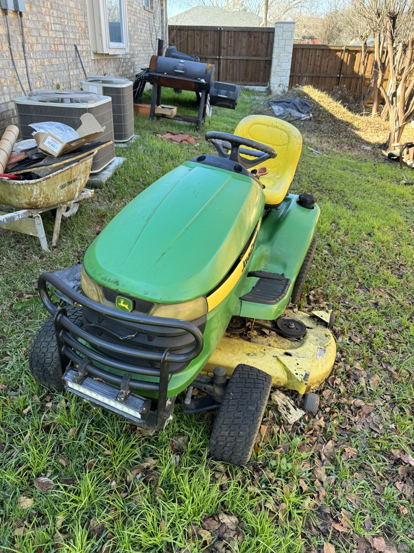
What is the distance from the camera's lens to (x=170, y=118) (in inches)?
337

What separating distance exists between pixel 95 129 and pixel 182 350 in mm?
2808

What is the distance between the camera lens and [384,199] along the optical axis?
6.28m

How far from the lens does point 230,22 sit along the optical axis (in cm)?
5859

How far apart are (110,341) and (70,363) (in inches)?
15.1

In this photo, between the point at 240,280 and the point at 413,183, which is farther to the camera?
the point at 413,183

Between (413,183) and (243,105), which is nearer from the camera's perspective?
(413,183)

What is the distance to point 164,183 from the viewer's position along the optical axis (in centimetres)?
225

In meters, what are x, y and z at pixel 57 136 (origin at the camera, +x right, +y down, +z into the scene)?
(-1.29, -1.20, 3.40)

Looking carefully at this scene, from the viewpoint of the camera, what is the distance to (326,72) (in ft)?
47.8

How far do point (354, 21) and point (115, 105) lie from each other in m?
10.8

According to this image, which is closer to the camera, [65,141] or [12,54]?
[65,141]

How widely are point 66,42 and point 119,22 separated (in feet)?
11.1

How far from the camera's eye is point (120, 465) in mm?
2002

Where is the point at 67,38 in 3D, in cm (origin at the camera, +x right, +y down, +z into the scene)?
(-208, -354, 589)

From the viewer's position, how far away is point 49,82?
17.8 ft

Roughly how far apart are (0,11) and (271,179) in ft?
11.6

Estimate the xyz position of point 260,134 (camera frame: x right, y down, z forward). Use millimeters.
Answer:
(481, -1267, 3523)

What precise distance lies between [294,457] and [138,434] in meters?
0.88

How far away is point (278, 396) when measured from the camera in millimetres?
2436

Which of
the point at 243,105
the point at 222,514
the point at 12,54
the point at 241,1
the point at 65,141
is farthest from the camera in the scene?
the point at 241,1

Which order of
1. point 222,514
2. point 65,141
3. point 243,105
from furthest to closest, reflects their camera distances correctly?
1. point 243,105
2. point 65,141
3. point 222,514

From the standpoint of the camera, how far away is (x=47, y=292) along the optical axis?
5.92 feet
